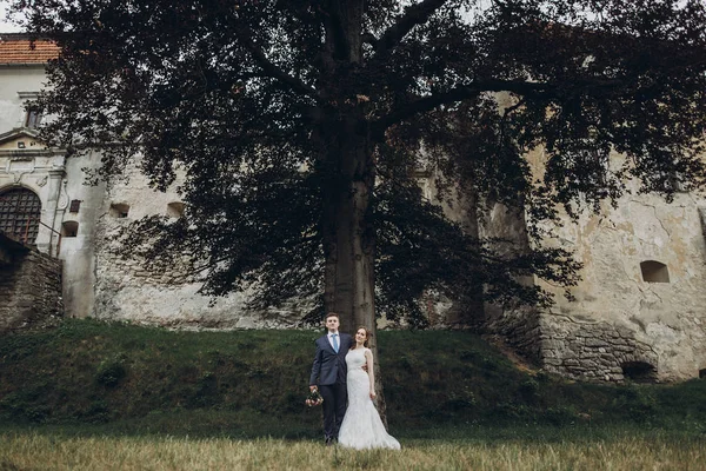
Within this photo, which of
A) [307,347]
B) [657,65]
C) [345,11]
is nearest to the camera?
[657,65]

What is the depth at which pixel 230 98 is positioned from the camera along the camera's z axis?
878 centimetres

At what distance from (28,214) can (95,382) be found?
9799mm

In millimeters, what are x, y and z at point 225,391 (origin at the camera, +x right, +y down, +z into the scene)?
(-2849, 3480, 12492)

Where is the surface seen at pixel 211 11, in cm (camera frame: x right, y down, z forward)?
(-178, -281, 702)

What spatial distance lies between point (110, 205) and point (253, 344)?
880 centimetres

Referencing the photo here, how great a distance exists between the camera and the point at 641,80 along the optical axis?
24.0 feet

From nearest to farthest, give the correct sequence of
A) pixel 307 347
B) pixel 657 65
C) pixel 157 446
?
pixel 157 446 < pixel 657 65 < pixel 307 347

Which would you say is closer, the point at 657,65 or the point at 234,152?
the point at 657,65

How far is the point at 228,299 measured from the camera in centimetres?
1795

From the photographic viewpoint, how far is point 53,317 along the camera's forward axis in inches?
668

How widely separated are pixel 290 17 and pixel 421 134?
323cm

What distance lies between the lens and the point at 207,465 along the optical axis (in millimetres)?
3750

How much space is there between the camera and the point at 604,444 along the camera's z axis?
4.80 meters

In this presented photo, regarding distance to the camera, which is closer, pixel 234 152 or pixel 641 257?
pixel 234 152

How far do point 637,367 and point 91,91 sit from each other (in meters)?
14.0

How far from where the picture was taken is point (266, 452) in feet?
14.6

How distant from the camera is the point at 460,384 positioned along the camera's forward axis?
12.7 meters

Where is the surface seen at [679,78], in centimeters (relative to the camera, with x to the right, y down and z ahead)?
(415, -200, 711)

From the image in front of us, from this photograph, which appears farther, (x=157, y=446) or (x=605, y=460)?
(x=157, y=446)

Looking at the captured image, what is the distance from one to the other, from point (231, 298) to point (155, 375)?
513 centimetres

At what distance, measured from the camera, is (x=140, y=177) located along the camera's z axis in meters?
20.1

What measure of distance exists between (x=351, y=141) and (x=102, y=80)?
369 cm
